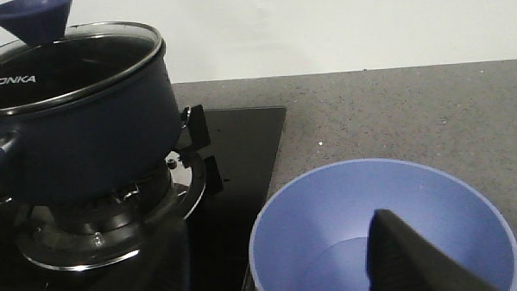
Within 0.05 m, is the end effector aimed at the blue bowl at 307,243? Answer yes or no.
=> No.
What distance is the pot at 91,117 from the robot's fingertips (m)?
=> Approximately 0.23 m.
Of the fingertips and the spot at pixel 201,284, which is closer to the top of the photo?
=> The fingertips.
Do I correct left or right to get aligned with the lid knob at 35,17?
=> Left.
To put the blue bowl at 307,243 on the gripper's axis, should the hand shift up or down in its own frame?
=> Down.
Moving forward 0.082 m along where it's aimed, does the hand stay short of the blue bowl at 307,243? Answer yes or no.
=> Yes.
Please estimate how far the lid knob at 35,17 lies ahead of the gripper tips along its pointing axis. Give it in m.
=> Approximately 0.24 m.
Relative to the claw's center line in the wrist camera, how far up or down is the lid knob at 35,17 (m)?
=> Up: 0.04 m.
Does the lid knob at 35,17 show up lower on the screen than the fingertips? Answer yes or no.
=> No.
